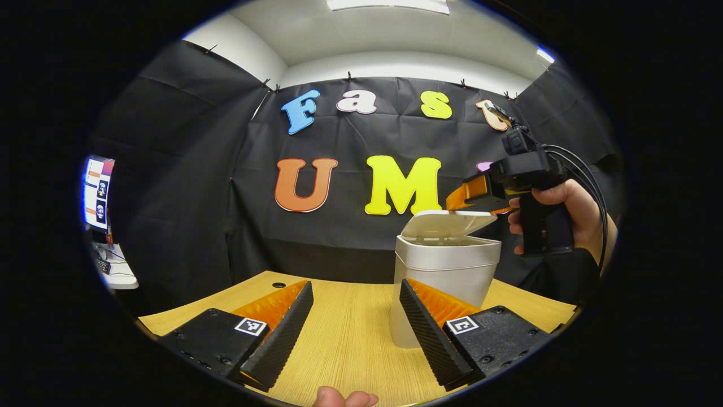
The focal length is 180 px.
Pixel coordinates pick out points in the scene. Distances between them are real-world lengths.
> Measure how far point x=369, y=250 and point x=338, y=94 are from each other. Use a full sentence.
Measured in 3D, the distance from point x=369, y=250 to point x=338, y=94 is 0.962m.
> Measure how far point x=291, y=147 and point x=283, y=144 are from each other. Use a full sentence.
Measured in 3D, the distance from point x=291, y=147 to point x=283, y=144 is 0.060m.
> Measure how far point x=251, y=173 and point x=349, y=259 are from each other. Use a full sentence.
Measured in 3D, the distance from point x=251, y=173 to point x=349, y=259 is 0.635m.
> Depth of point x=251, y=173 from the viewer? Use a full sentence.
The distance from the camera to point x=251, y=173 is 0.735m.
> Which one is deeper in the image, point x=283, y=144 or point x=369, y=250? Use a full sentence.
Of point x=369, y=250 and point x=283, y=144, the more distant from the viewpoint is point x=283, y=144.
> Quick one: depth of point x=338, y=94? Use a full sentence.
From where the picture was taken, point x=338, y=94 is about 0.849m away.
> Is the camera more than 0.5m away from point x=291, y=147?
yes
